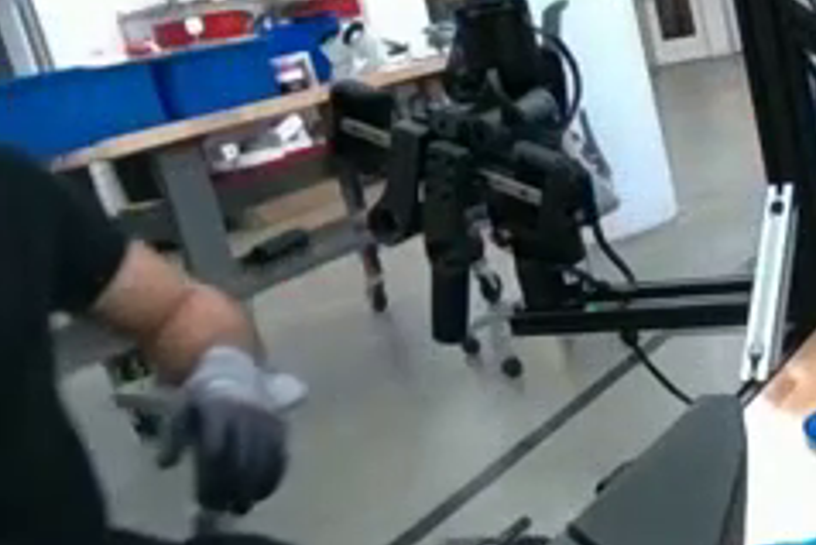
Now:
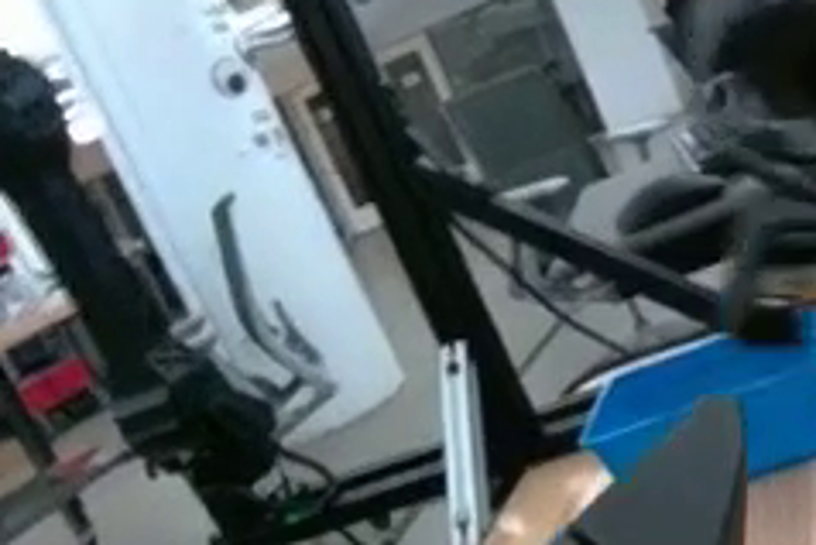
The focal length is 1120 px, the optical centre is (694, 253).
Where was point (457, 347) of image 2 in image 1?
[784, 189]
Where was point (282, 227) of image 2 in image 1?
[601, 42]
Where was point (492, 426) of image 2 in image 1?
[800, 274]
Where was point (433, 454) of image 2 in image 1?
[738, 285]
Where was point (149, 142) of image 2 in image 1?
out of view
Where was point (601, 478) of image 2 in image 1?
out of view
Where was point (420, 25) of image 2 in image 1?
out of view
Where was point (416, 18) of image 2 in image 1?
out of view
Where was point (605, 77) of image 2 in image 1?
out of view
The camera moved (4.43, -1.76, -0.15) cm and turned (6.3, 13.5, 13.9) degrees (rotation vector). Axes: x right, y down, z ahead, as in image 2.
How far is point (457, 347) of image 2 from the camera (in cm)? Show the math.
In image 1: (784, 189)
Lens distortion: small
With the camera's turn undone = (784, 189) rotated by (-6.3, -13.5, -13.9) degrees = (518, 324)
Parallax in x = 518 - 457 = 61 px
Pixels from centre = 518 - 694 = -176 px
Depth = (focal length * move right - pixels from centre * move ahead) / parallax = (1120 * 4.43 - (-176) * (-0.15)) / 61 = (4961.6 - 26.4) / 61 = 4935.2 / 61 = 80.9 cm
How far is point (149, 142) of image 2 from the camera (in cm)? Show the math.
In image 1: out of view, so can't triangulate
Estimated depth ≈ 363.3 cm
